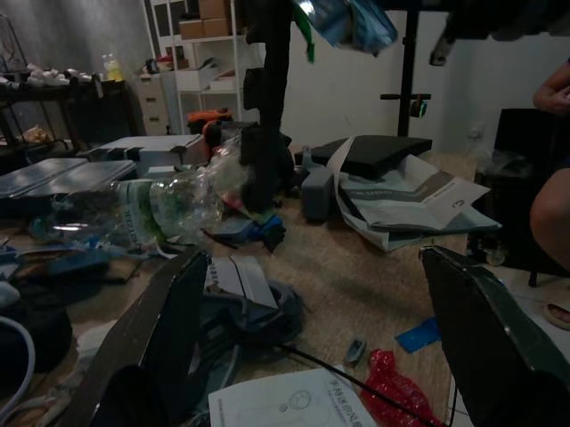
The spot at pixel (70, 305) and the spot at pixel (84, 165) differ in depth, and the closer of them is the spot at pixel (70, 305).
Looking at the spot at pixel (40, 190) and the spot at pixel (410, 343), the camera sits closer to the spot at pixel (410, 343).
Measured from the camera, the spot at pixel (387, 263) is 0.35 meters away.
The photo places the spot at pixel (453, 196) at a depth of 0.44 meters.
